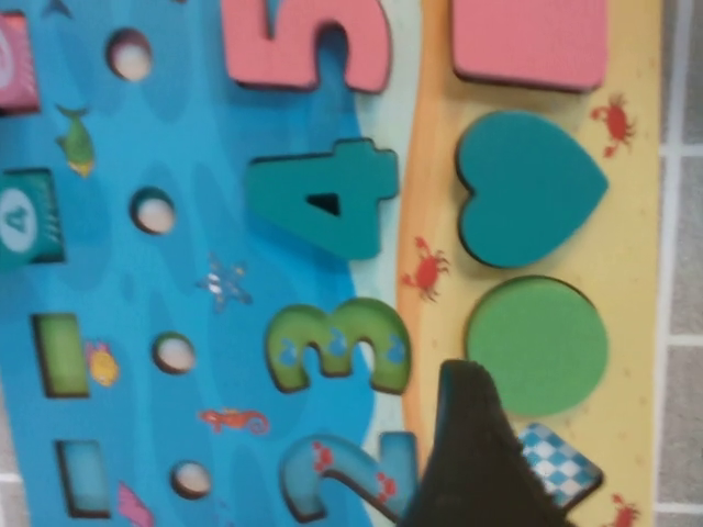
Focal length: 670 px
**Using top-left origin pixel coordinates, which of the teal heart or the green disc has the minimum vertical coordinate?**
the teal heart

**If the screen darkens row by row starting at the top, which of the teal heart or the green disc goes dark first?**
the teal heart

